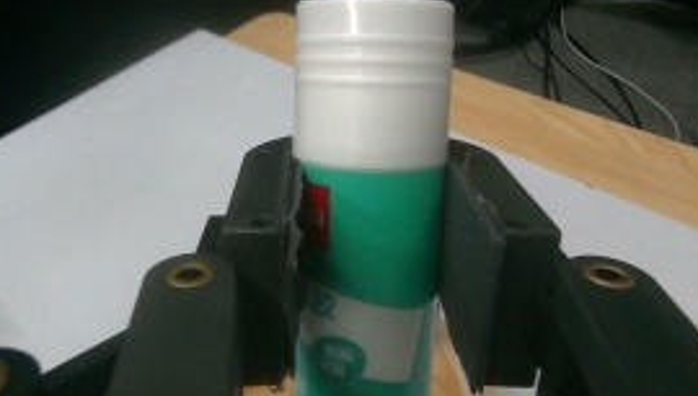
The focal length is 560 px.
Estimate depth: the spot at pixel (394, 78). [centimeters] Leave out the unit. 7
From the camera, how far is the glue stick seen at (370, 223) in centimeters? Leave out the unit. 7
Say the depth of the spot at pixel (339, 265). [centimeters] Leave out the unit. 8
